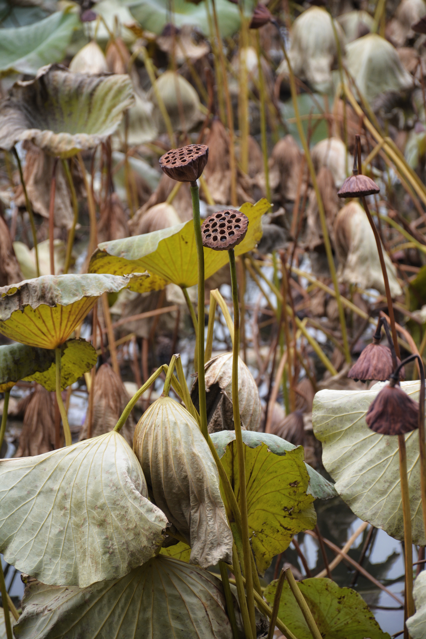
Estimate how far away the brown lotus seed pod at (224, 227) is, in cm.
328.8
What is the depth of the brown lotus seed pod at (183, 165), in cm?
331.6
